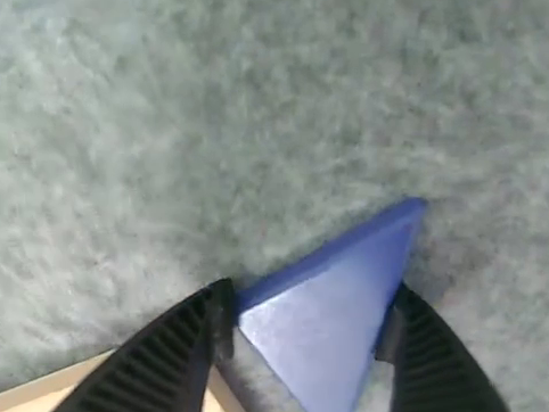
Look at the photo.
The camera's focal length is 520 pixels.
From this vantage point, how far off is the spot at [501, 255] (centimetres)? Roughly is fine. It's 12 cm away.
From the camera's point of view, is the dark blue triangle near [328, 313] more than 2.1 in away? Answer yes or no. yes
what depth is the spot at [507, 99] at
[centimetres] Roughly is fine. Roughly 11 cm from the viewpoint.
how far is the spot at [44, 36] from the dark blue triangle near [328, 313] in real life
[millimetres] About 86 mm apart.
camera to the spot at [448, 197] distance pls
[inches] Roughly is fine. Looks like 5 in.
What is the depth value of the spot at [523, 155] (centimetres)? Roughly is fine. It's 11 cm away.
